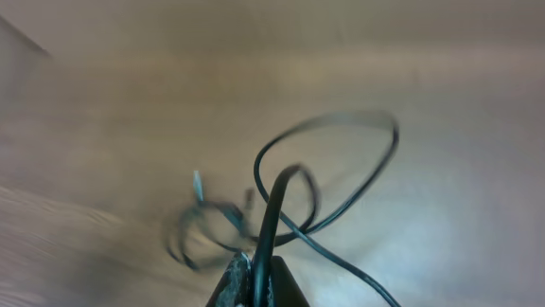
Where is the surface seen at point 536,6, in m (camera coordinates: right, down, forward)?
(0.354, -0.197, 0.419)

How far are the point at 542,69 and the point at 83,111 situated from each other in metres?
0.846

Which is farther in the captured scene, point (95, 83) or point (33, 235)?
point (95, 83)

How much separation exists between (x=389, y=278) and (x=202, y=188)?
0.309m

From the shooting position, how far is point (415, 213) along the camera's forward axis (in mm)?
401

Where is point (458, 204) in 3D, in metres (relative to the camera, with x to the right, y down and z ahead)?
(0.236, 0.064, 0.391)

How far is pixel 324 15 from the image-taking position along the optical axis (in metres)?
0.512

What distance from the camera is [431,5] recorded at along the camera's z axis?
0.451 m

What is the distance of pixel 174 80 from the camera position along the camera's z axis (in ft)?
2.105

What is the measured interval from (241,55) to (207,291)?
0.431m

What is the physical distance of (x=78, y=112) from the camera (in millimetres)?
696

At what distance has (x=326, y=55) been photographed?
54.9 centimetres

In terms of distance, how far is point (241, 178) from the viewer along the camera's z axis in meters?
0.498

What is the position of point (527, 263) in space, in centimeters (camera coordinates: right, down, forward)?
(28.7, 12.4, 34.6)

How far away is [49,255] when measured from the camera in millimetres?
555

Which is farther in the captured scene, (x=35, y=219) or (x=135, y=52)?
(x=135, y=52)

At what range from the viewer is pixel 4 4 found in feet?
2.261

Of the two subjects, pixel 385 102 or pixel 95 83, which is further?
pixel 95 83

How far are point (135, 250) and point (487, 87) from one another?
0.595m

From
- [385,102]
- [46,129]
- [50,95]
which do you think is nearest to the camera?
[385,102]

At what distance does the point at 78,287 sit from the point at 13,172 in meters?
0.360

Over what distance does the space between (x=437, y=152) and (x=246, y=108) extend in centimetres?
31.3

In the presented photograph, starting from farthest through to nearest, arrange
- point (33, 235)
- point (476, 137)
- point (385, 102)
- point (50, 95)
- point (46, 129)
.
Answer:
point (50, 95) → point (46, 129) → point (33, 235) → point (385, 102) → point (476, 137)
